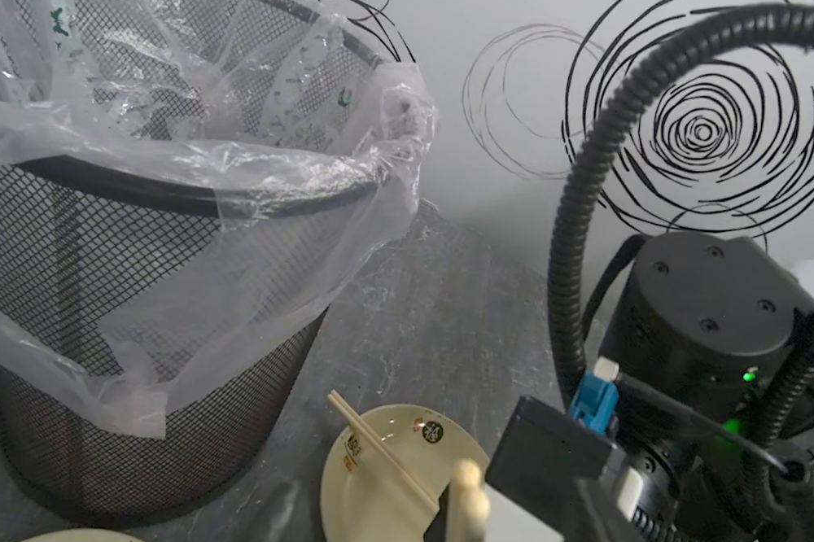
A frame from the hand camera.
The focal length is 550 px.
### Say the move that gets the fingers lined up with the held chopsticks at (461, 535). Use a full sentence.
The lateral and vertical move bringing the gripper in line with the held chopsticks at (461, 535) is 4mm right and 1mm down.

